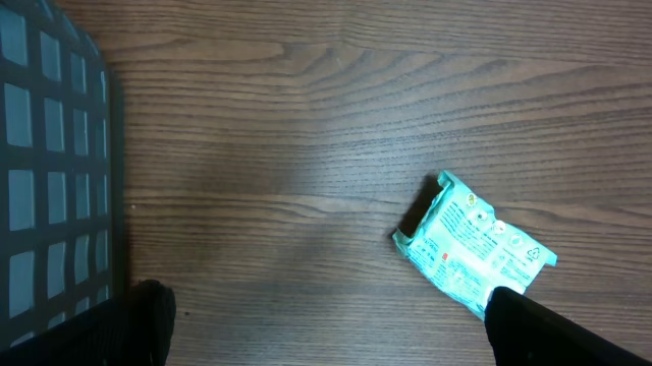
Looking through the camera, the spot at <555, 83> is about 27.7 centimeters away.
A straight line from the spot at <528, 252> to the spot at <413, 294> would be 9.5 centimeters long.
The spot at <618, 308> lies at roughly 28.0 centimeters from the camera.
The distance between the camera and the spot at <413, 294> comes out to 27.1 centimeters.
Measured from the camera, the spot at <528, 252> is 25.4 centimeters away.
